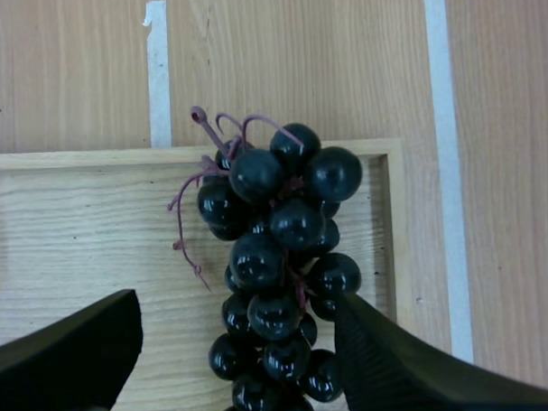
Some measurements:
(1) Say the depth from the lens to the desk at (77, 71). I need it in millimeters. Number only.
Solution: 204
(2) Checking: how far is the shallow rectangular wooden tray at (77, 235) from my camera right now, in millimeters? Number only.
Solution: 192
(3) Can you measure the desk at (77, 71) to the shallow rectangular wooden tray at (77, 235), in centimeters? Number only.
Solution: 9.6
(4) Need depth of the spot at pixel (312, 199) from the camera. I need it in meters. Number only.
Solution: 0.131
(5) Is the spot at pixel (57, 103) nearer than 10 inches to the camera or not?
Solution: Yes.
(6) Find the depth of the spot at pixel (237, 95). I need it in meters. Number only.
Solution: 0.202
